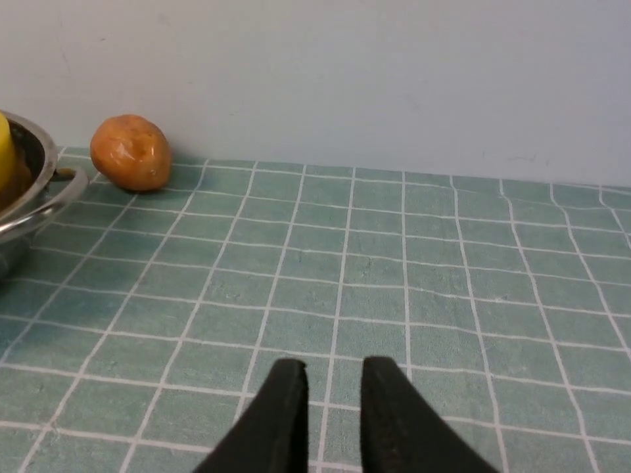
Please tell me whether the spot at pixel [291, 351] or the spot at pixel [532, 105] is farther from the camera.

spot at pixel [532, 105]

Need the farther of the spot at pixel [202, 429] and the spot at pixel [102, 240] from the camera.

spot at pixel [102, 240]

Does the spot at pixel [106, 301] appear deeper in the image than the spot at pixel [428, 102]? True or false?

False.

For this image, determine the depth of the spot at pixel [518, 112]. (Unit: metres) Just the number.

0.534

